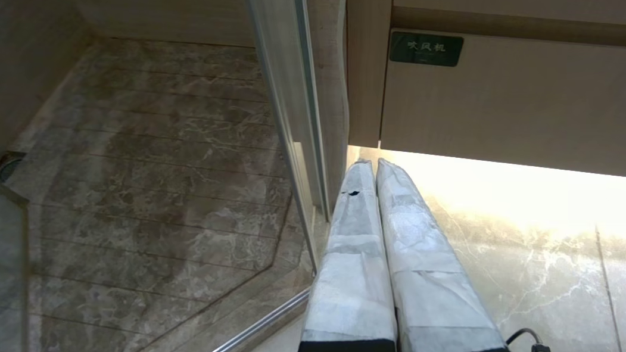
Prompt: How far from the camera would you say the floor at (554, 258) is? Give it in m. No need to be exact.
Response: Estimated at 0.76 m.

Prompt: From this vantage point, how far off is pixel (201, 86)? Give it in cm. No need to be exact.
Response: It's about 109 cm away.

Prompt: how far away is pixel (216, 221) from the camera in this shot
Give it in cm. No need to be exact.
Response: It's about 85 cm away.

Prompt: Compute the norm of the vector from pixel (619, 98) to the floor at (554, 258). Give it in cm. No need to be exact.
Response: approx 37 cm

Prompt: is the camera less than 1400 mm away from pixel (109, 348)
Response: yes

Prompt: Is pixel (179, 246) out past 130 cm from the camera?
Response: no

